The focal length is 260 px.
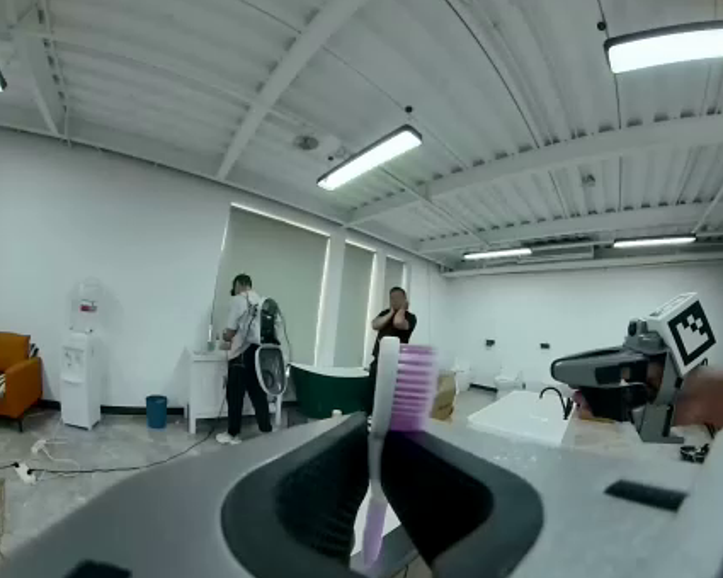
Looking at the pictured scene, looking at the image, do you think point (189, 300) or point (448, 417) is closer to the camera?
point (189, 300)

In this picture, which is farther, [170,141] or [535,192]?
[535,192]

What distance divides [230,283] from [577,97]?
12.075 ft

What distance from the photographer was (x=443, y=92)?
1.47 m

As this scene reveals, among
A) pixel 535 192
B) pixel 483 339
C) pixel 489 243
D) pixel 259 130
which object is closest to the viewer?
pixel 259 130

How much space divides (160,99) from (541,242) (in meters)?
5.34

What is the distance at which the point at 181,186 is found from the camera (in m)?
2.43

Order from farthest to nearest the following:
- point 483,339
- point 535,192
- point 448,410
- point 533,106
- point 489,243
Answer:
point 483,339 → point 489,243 → point 448,410 → point 535,192 → point 533,106

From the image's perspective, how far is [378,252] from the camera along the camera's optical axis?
4.46m

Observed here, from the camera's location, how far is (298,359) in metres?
3.44

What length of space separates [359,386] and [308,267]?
1.79 m

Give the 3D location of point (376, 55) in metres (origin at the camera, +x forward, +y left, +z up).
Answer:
(1.240, -0.082, 1.420)

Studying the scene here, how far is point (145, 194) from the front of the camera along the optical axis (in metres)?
2.17

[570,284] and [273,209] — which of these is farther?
[570,284]

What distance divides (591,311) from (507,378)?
1933 mm

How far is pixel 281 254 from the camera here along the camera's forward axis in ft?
11.05

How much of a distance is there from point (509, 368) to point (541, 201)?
335.0 cm

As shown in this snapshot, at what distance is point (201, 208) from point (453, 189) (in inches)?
108.98

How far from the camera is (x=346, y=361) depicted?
3925 millimetres

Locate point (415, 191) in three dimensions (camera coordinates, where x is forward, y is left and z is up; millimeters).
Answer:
(2566, -567, 1031)

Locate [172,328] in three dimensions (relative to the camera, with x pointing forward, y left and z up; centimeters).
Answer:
(235.5, 199.3, -41.5)

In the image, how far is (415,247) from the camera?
467.1 centimetres

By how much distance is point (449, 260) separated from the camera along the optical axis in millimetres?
5410
